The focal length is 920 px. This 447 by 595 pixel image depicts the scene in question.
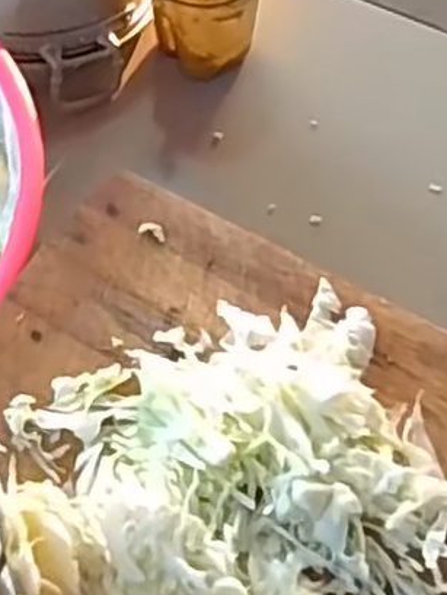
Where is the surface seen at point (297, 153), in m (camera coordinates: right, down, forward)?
(0.058, -0.113, 0.713)

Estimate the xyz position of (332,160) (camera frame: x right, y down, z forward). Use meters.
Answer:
(0.085, -0.107, 0.712)

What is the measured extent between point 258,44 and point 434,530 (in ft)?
1.411

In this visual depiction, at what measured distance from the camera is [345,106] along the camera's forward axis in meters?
0.727

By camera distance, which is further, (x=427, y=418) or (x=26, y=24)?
(x=26, y=24)

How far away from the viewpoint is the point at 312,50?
741 millimetres

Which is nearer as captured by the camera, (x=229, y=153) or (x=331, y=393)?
(x=331, y=393)

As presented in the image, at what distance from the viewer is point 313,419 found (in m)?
0.473

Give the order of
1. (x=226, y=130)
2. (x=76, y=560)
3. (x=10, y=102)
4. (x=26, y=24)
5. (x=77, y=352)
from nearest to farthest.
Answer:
1. (x=76, y=560)
2. (x=77, y=352)
3. (x=10, y=102)
4. (x=26, y=24)
5. (x=226, y=130)

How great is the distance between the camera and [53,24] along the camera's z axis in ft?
2.159

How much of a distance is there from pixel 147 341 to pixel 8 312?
7.9cm

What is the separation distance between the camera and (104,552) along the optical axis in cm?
44.7

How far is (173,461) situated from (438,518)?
5.10 inches

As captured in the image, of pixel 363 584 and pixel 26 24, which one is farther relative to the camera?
pixel 26 24

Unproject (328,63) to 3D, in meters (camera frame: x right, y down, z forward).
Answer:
(0.086, -0.192, 0.738)

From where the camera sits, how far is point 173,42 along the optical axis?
706 mm

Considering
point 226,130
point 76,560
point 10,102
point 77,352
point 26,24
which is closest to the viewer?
point 76,560

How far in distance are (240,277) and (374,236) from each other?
0.674ft

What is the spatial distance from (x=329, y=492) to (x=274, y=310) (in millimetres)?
103

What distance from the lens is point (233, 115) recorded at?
72.2cm

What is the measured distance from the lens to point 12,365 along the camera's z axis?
19.41 inches

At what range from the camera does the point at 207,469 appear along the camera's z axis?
46.0 cm

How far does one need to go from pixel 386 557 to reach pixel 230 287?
0.157 metres
